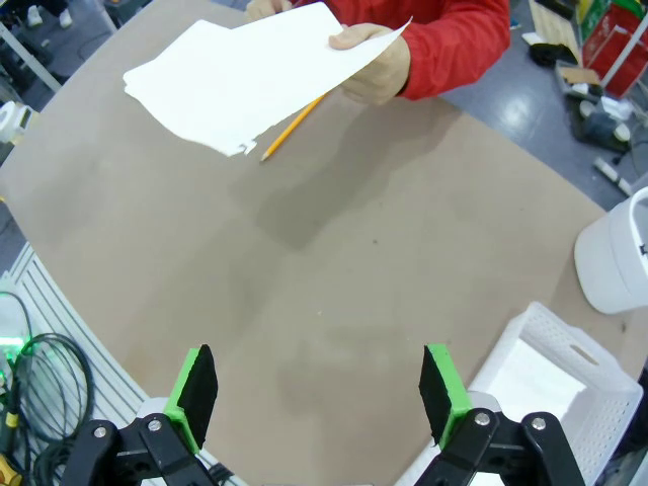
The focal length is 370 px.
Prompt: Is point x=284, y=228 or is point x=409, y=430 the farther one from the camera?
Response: In this photo, of point x=284, y=228 and point x=409, y=430, the more distant one is point x=284, y=228.

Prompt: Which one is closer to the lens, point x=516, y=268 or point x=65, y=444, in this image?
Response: Looking at point x=516, y=268 and point x=65, y=444, what sits nearer the lens is point x=516, y=268.

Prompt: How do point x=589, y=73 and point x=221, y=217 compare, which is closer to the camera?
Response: Between point x=221, y=217 and point x=589, y=73, the nearer to the camera turns out to be point x=221, y=217.

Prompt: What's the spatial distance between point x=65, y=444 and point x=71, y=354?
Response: The 3D distance between point x=65, y=444 and point x=71, y=354 comes to 18.8cm.

